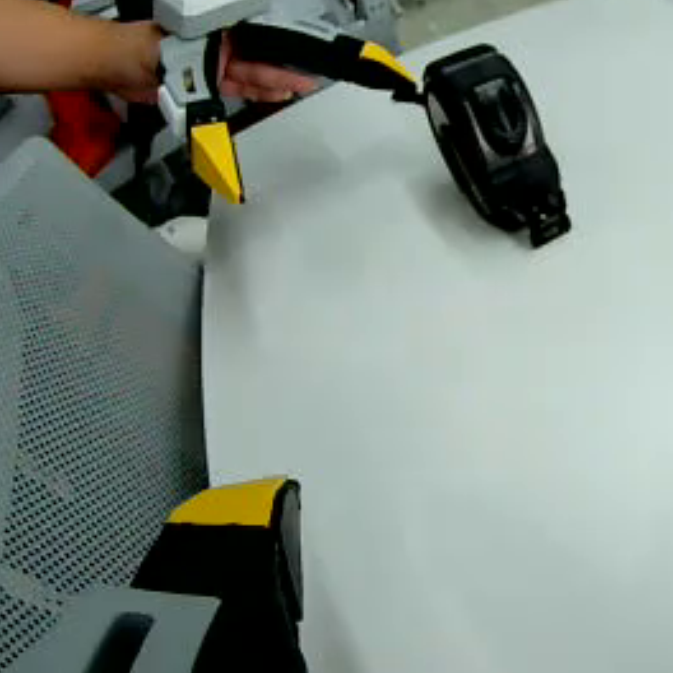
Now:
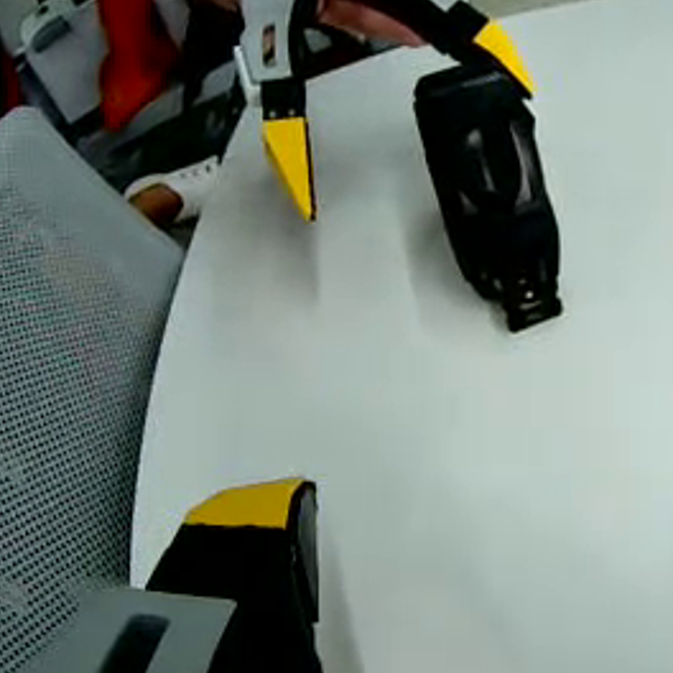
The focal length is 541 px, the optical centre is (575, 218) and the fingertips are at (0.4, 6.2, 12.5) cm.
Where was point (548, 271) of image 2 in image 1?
[557, 201]
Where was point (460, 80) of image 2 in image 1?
[467, 57]
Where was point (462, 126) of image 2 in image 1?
[477, 90]
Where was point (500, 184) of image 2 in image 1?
[513, 128]
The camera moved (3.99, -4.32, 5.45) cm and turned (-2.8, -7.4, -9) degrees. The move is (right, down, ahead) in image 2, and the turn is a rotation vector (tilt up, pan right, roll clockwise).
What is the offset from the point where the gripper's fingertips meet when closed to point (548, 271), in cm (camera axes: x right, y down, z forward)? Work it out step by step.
Match in image 1: (557, 201)
Lens distortion: small
Without the rotation = (557, 201) rotated by (2.8, 7.4, 9) degrees = (632, 177)
Shift in y = 177 - 271 = -94 px
Pixels from centre = 177 - 218 = -41 px
Depth = (focal length * move down - pixels from centre * move ahead) / shift = (541 * (-4.32) - (-41) * 5.45) / (-94) = (-2337.12 - (-223.45)) / (-94) = -2113.67 / (-94) = 22.5 cm
Right of the camera = (x - centre x) * depth / focal length = (548 - 575) * 22.5 / 541 = -1.1 cm
Down from the camera = (y - centre y) * depth / focal length = (271 - 218) * 22.5 / 541 = 2.2 cm
From the fingertips = (right, down, depth) - fingertips = (-1.1, 2.2, 22.5) - (0.4, 6.2, 12.5) = (-1.5, -4.0, 10.0) cm
Between the fingers? no
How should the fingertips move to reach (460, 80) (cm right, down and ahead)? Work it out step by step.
Match in image 1: (467, 57)
Lens distortion: small
Without the rotation = (467, 57) rotated by (2.8, 7.4, 9) degrees = (565, 21)
Shift in x = 565 - 460 = 105 px
Pixels from centre = 565 - 575 = -10 px
Depth = (focal length * move right - pixels from centre * move ahead) / shift = (541 * 3.99 - (-10) * 5.45) / 105 = (2158.59 - (-54.5)) / 105 = 2213.09 / 105 = 21.1 cm
Right of the camera ≈ -4.7 cm
Down from the camera ≈ -5.6 cm
From the fingertips = (right, down, depth) - fingertips = (-4.7, -5.6, 21.1) - (0.4, 6.2, 12.5) = (-5.1, -11.8, 8.6) cm
Between the fingers? no
